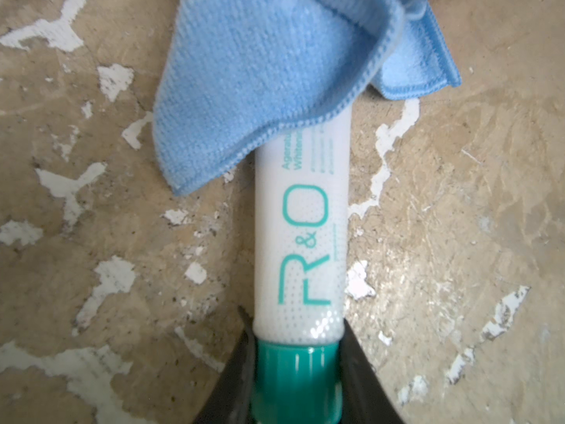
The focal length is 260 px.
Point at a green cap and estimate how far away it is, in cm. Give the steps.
Location: (298, 382)
Edges: (255, 381), (340, 384)
Size in the image = sqrt((340 - 255)^2 + (384 - 381)^2) = 85 px
Physical size ≈ 2.2 cm
Distance = focal length * physical size / size in the image = 260 * 2.2 / 85 = 6.7 cm
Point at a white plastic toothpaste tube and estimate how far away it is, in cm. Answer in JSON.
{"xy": [303, 159], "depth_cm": 8.6}
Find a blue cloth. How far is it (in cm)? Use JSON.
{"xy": [293, 30], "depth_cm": 7.5}
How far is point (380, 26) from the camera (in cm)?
7.7
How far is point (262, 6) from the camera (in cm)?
7.3
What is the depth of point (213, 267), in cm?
10.2
